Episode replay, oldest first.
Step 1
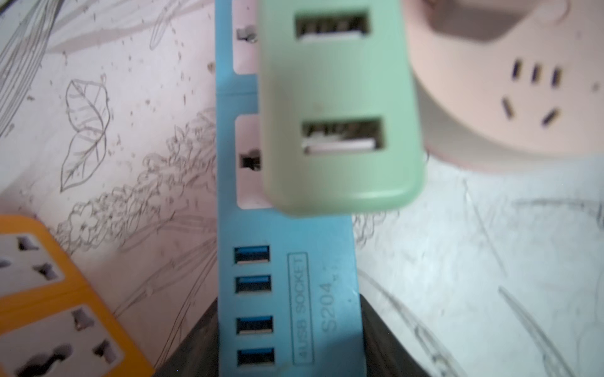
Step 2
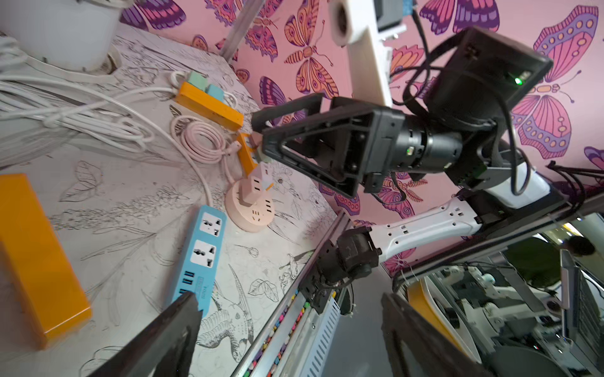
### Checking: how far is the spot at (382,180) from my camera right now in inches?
7.4

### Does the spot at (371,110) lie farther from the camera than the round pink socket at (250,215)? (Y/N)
N

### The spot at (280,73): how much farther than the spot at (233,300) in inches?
16.9

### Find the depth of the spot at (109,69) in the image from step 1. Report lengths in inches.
4.9

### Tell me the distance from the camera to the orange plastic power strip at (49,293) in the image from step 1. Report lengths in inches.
3.9

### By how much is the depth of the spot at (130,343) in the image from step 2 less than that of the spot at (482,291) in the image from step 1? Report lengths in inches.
0.8

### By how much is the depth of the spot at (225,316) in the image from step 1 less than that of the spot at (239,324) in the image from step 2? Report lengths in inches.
10.0

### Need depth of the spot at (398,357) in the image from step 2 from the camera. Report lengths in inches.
3.1

